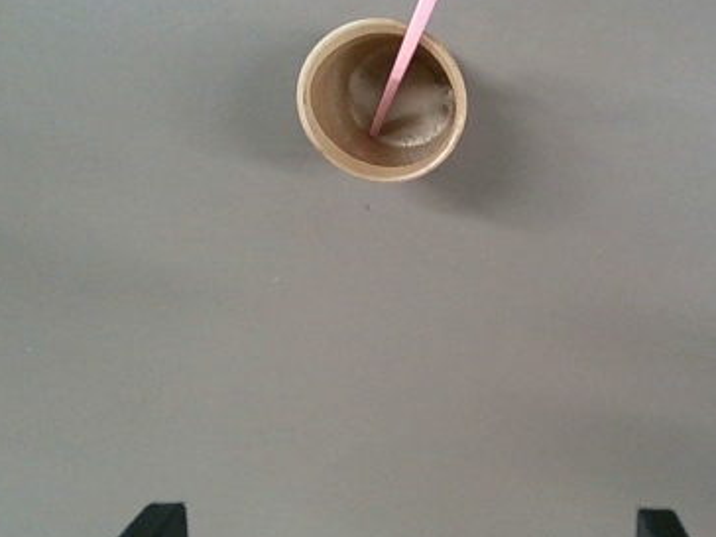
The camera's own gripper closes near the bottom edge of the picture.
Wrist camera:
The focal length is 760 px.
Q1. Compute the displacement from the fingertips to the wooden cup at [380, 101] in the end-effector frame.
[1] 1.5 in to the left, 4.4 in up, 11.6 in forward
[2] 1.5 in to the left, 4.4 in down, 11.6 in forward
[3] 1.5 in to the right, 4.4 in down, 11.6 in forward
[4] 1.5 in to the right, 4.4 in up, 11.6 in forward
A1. [1] 1.5 in to the left, 4.4 in up, 11.6 in forward

